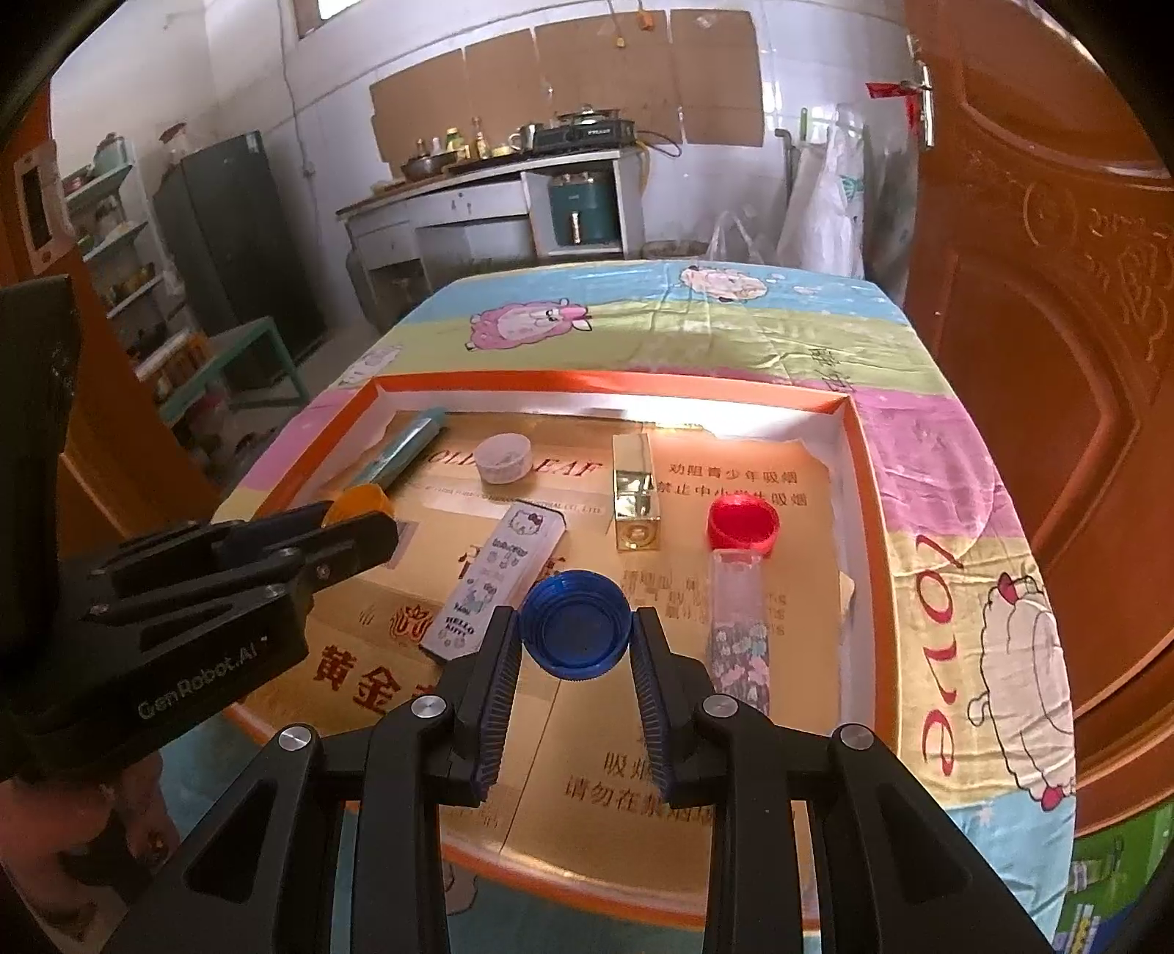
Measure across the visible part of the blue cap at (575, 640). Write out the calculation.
Actual size ≈ 3.1 cm
Opposite edges: (575, 570), (575, 681)
Size in pixels = 681 − 570 = 111 px
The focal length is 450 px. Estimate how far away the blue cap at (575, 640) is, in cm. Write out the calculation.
Depth = focal length × actual size ÷ size in pixels = 450 × 3.1 ÷ 111 = 12.6 cm
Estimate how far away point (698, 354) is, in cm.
30.2
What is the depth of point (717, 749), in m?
0.071
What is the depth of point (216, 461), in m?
1.422
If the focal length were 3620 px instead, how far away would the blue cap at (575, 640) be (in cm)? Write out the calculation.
Depth = focal length × actual size ÷ size in pixels = 3620 × 3.1 ÷ 111 = 101.1 cm
